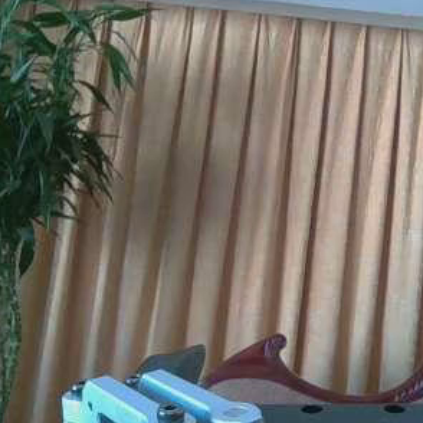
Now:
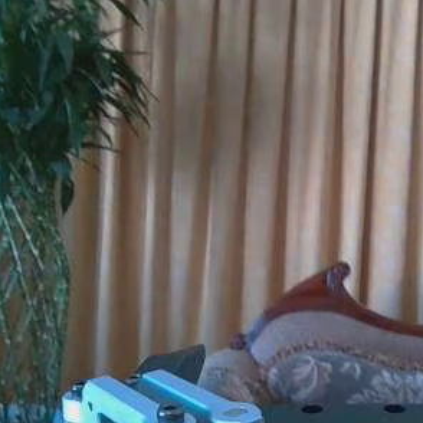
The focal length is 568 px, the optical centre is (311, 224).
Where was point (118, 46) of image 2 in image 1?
[88, 127]
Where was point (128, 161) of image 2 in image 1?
[85, 230]
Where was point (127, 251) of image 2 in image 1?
[75, 314]
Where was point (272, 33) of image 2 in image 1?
[229, 124]
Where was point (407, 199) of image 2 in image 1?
[342, 279]
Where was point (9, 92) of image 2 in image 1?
out of view
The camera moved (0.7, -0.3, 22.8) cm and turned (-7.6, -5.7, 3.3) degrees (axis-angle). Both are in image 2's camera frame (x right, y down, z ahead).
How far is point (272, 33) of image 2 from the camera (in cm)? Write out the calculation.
Same point in image 1: (229, 124)
Lens distortion: small
Without the rotation = (229, 124) rotated by (7.6, 5.7, -3.3) degrees = (276, 49)
Shift in y = 49 - 33 = 16 px
Pixels from centre = 49 - 224 = -175 px
Depth = (focal length · move down - pixels from centre · move ahead) / shift = (568 · (-0.3) - (-175) · 22.8) / 16 = (-170.4 - (-3990)) / 16 = 3819.6 / 16 = 238.7 cm
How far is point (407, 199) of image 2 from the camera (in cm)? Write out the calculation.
Same point in image 1: (342, 279)
Lens distortion: small
Without the rotation = (342, 279) rotated by (7.6, 5.7, -3.3) degrees = (400, 200)
Shift in x = 400 - 407 = -7 px, too small to triangulate
Depth by eye ≈ 232.1 cm
